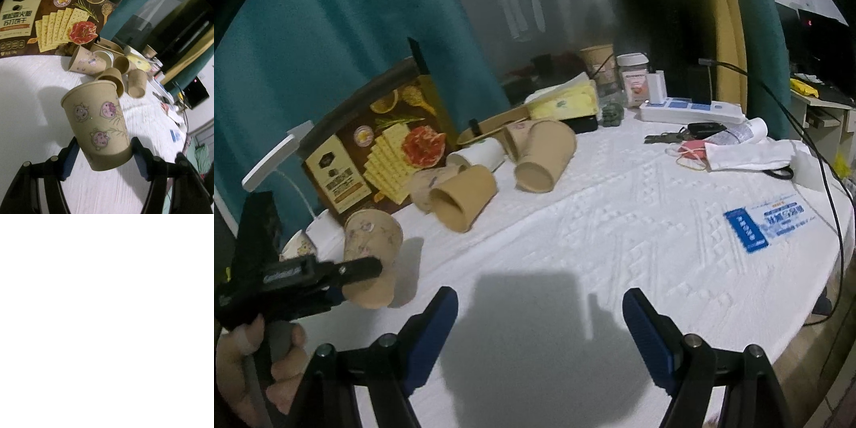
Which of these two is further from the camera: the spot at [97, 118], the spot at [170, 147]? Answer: the spot at [170, 147]
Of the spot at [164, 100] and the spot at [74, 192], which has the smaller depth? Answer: the spot at [74, 192]
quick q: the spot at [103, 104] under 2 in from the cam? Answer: no
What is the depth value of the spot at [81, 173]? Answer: 5.2 in
